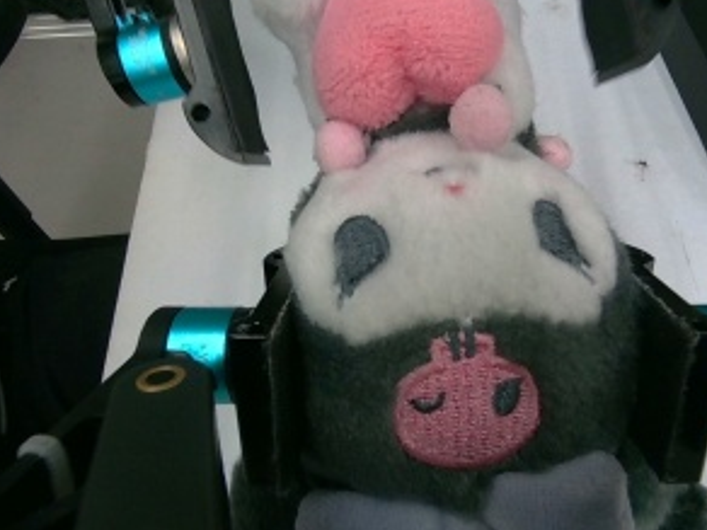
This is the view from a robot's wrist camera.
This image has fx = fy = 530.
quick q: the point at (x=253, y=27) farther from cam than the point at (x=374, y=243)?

yep

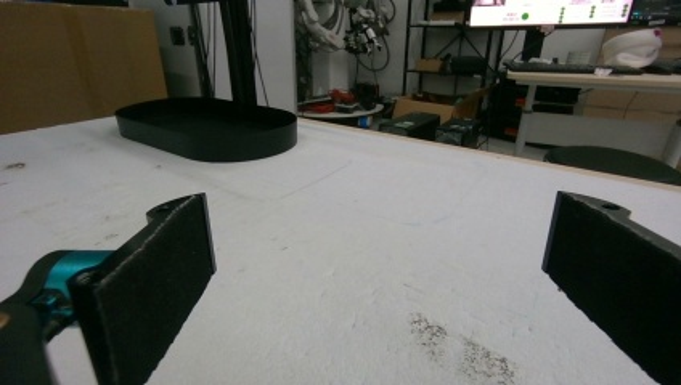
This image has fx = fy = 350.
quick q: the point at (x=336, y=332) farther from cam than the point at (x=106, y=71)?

nope

